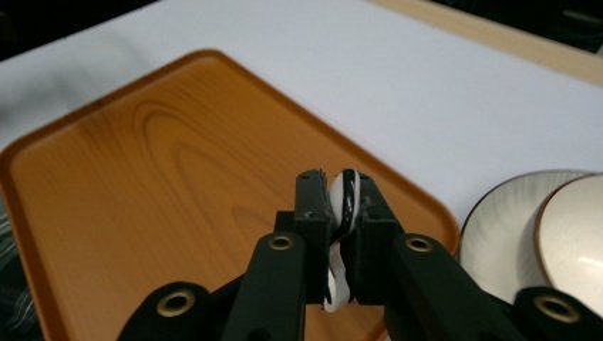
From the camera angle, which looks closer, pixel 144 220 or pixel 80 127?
pixel 144 220

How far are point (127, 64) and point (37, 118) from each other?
12.6 centimetres

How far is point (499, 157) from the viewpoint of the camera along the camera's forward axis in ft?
0.899

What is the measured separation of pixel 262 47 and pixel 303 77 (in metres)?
0.091

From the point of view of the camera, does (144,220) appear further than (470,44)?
No

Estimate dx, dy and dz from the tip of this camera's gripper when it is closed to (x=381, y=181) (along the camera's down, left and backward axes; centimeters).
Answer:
(0.3, -6.0, -15.3)

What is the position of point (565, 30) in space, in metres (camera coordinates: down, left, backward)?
(-0.673, -1.270, -1.478)

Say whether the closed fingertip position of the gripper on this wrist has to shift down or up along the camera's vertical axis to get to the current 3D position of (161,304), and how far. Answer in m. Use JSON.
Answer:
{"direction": "down", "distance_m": 0.016}

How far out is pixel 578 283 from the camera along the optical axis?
0.476 ft

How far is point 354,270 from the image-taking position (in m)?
0.075

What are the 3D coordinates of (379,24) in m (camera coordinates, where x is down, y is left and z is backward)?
(-0.202, -0.108, -0.428)

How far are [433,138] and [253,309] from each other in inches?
11.14

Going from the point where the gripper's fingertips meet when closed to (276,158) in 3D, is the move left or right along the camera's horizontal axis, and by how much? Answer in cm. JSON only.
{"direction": "left", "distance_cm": 3.2}

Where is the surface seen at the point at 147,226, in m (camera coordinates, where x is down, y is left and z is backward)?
(0.048, 0.130, -0.261)

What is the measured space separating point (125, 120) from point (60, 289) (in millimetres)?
187

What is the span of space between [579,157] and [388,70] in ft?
0.654

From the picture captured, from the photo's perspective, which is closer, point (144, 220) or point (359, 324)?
point (359, 324)

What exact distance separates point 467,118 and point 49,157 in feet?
1.418

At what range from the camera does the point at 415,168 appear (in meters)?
0.275

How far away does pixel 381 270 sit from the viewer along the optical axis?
2.87 inches

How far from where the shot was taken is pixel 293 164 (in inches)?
11.26

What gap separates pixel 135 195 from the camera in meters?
0.282

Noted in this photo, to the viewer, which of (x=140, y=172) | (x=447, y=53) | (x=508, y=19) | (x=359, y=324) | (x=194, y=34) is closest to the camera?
(x=359, y=324)

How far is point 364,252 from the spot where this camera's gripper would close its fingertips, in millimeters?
42

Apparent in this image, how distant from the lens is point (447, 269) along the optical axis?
0.059 metres

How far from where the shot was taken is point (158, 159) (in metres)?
0.306

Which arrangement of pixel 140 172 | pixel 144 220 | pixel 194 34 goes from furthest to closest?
pixel 194 34
pixel 140 172
pixel 144 220
